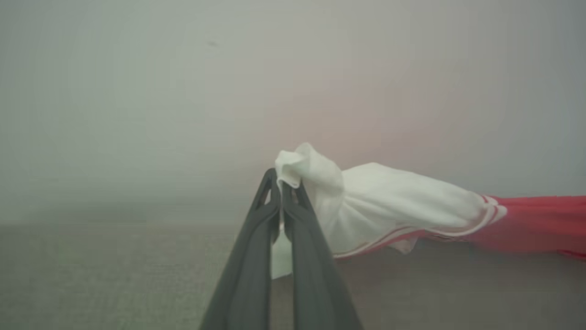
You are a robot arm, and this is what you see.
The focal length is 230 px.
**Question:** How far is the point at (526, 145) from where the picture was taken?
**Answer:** 0.390 m

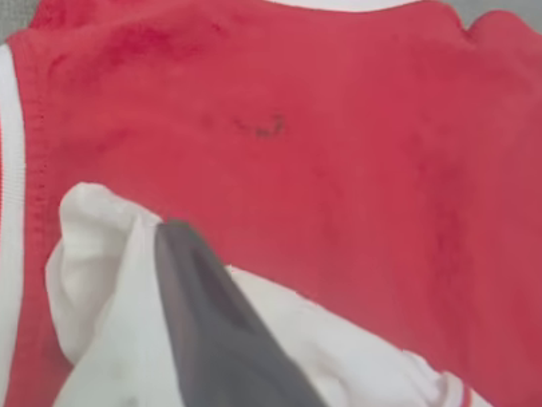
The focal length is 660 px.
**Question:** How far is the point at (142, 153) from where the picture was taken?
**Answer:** 0.204 m

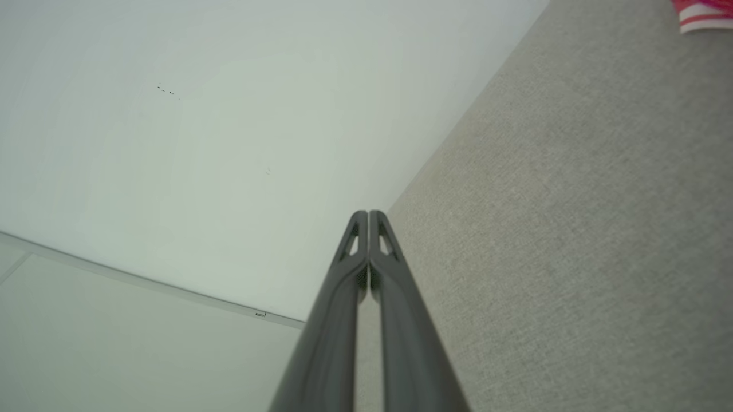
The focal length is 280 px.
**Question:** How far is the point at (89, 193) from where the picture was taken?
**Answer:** 0.692 m

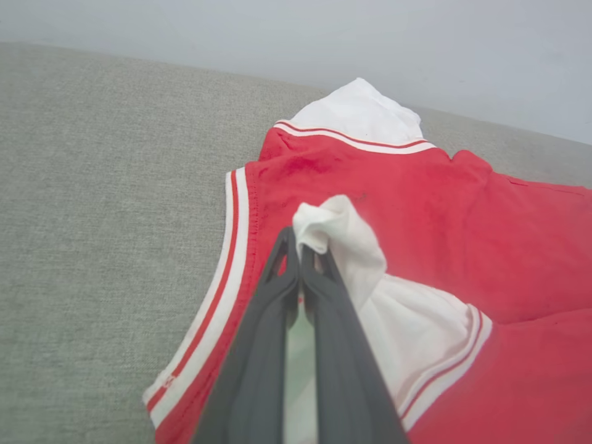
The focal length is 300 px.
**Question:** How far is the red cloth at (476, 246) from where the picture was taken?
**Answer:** 0.242 m

